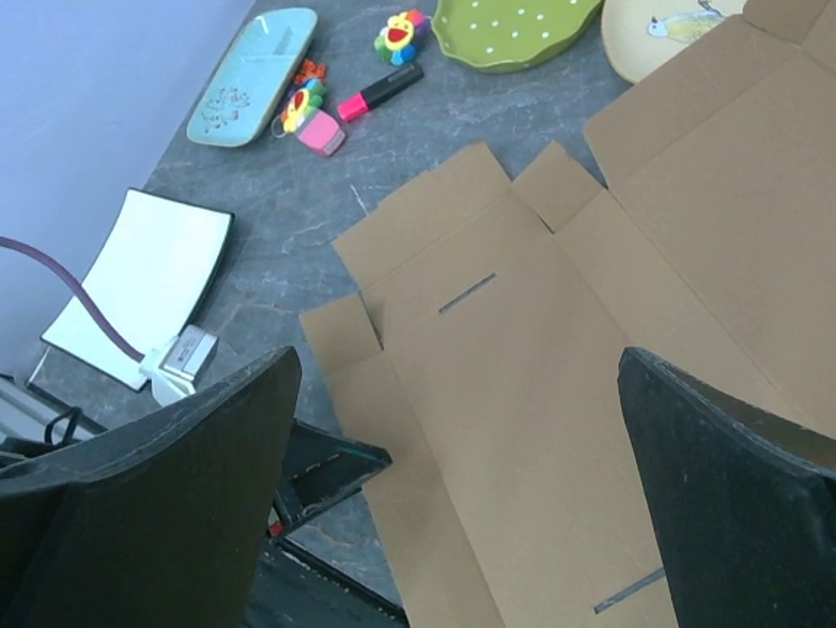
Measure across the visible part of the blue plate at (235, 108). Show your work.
Actual span ≈ 21.4 cm
Edge pixels: (214, 145), (292, 8)
Span in pixels = √((292 - 214)² + (145 - 8)²) = 158 px
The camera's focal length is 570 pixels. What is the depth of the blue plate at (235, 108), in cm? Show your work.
Distance from the camera = focal length × actual span / span in pixels = 570 × 21.4 / 158 = 77.2 cm
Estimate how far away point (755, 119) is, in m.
0.452
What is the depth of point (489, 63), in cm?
57.5
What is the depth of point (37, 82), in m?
0.697
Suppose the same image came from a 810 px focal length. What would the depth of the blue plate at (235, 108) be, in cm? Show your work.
Distance from the camera = focal length × actual span / span in pixels = 810 × 21.4 / 158 = 109.7 cm
